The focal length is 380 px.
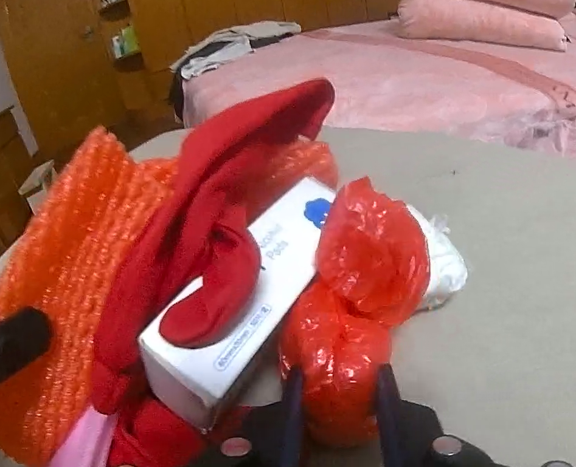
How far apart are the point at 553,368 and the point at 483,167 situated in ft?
0.59

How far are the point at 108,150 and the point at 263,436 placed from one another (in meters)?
0.12

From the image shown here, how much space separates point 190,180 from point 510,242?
177mm

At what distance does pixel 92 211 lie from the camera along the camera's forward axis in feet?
0.43

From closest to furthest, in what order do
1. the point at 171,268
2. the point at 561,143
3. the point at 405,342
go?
1. the point at 171,268
2. the point at 405,342
3. the point at 561,143

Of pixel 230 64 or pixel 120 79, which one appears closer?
pixel 230 64

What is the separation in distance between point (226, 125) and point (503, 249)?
16.2 cm

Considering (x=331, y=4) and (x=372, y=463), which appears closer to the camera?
(x=372, y=463)

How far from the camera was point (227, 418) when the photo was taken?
0.14m

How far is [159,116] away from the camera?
290.2cm

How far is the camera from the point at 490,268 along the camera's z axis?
0.585ft

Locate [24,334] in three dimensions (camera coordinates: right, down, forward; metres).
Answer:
(-0.096, 0.032, 0.106)

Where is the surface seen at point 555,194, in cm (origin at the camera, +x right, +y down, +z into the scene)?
(19.0, -3.5, 22.0)

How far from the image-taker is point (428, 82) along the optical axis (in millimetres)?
659

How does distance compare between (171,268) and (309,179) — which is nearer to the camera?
(171,268)

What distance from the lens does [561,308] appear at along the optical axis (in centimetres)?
14.6

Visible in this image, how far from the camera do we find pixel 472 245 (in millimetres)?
196

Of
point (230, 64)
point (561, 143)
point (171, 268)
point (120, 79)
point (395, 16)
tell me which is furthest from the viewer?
point (120, 79)

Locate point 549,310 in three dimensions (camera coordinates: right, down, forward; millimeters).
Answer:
(127, 35, 147)

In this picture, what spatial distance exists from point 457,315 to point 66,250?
171mm

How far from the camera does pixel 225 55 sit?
1397mm

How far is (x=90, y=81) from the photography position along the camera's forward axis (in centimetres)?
291.2

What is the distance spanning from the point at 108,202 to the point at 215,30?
3.08 m
